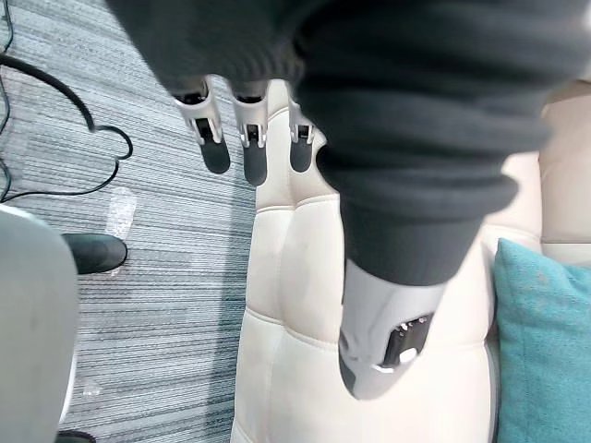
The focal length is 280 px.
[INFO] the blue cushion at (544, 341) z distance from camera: 38 cm
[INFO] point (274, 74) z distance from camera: 8 cm
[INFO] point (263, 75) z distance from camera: 8 cm
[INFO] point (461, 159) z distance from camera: 6 cm
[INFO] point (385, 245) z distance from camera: 7 cm
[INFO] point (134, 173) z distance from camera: 55 cm
